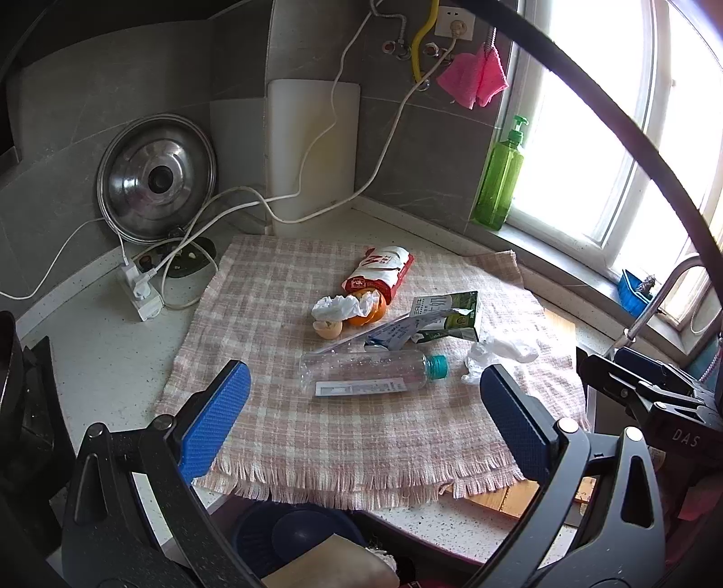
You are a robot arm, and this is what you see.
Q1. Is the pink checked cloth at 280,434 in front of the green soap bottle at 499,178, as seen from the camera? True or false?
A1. true

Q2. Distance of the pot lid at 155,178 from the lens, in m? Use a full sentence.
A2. The distance from the camera to the pot lid at 155,178 is 0.443m.

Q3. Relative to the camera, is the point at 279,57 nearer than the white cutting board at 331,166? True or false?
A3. true

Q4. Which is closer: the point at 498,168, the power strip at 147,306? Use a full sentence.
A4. Weighing the point at 498,168 against the power strip at 147,306 for camera distance, the nearer is the power strip at 147,306.

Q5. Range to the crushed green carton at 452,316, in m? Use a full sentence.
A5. The z-distance from the camera to the crushed green carton at 452,316 is 0.378m.

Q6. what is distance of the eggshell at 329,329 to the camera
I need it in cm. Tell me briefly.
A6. The eggshell at 329,329 sits 39.1cm from the camera.

